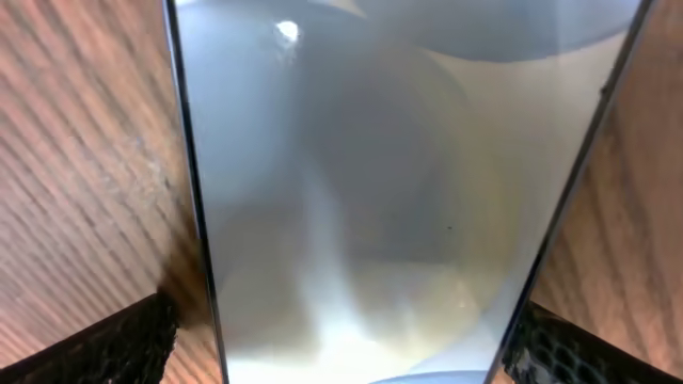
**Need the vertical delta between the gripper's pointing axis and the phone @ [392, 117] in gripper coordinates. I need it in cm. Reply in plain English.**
5.4 cm up relative to the gripper axis.

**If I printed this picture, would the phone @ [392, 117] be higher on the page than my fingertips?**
Yes.

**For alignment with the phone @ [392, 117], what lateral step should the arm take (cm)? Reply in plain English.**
From here, 1.2 cm to the right.

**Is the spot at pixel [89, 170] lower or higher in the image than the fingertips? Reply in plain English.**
In the image, the spot at pixel [89, 170] appears higher than the fingertips.

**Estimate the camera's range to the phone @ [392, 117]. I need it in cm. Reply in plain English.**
Estimated at 7.4 cm.

